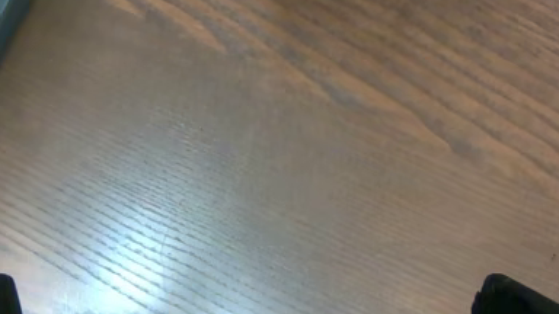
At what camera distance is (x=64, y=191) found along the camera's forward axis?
31.0 cm

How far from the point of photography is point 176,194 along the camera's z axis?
31.5 cm

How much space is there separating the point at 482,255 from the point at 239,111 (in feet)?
0.62

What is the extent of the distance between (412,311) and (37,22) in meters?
0.32

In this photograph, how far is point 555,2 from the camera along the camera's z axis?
0.32 meters

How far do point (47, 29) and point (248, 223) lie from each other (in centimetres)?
18.7

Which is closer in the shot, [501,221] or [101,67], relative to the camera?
[101,67]

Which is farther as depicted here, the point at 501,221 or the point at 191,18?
the point at 501,221

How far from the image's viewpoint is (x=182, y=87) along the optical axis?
30.9cm

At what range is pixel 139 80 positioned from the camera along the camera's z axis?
1.005 feet

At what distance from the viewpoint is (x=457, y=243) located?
0.33 metres

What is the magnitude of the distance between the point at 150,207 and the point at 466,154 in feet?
0.70

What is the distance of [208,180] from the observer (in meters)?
0.32

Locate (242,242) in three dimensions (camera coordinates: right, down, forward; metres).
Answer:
(-0.026, 0.057, 0.321)

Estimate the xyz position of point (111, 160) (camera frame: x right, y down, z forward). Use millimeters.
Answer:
(-114, 2, 310)

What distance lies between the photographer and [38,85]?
0.30 meters

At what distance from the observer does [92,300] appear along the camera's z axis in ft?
1.04

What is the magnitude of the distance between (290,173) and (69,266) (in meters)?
0.16

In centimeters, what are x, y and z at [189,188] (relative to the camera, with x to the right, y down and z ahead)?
(-6.1, 2.1, 31.5)

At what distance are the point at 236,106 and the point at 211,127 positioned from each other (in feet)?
0.07
